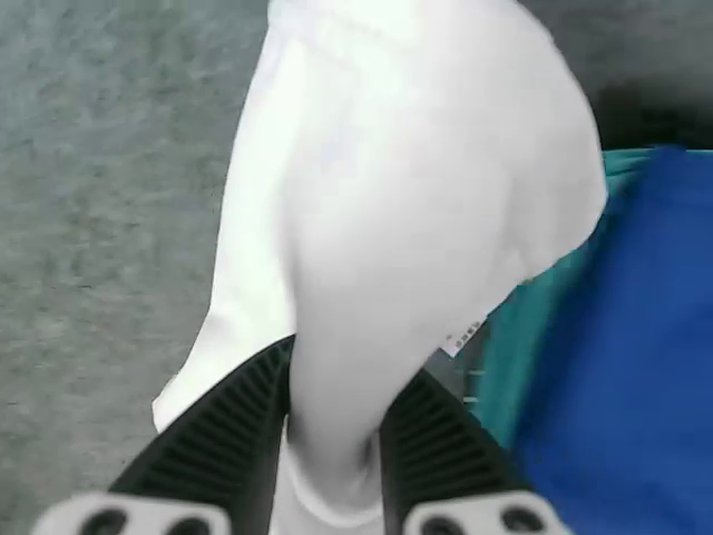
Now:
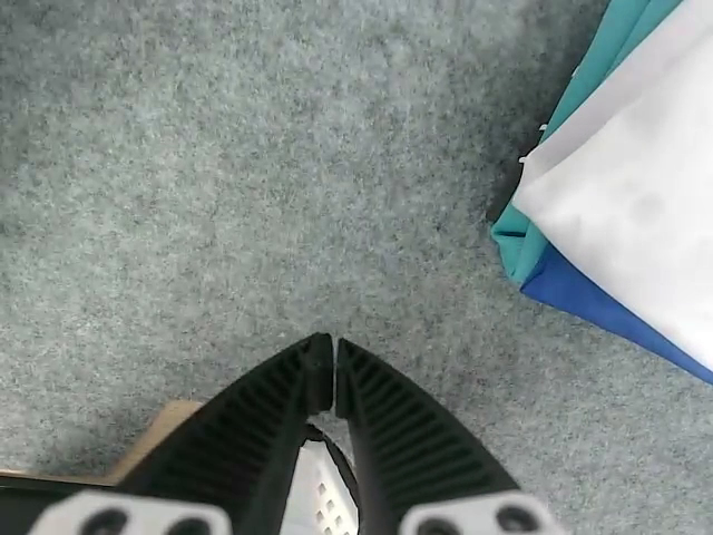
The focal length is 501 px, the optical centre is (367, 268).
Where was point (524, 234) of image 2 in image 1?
hidden
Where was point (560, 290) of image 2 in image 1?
hidden
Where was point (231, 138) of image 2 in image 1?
hidden
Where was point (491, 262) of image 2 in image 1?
hidden
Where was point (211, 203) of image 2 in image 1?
hidden
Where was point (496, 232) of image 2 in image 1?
hidden
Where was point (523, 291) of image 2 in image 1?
hidden
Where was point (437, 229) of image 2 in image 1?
hidden
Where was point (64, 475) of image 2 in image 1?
out of view
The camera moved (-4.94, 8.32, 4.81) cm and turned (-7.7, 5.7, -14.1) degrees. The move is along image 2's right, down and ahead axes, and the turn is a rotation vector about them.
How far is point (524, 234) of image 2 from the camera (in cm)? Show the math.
Same point in image 1: hidden, so can't triangulate
Estimated depth ≈ 21.0 cm
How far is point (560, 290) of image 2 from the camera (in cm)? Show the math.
Same point in image 1: hidden, so can't triangulate
Estimated depth ≈ 19.7 cm
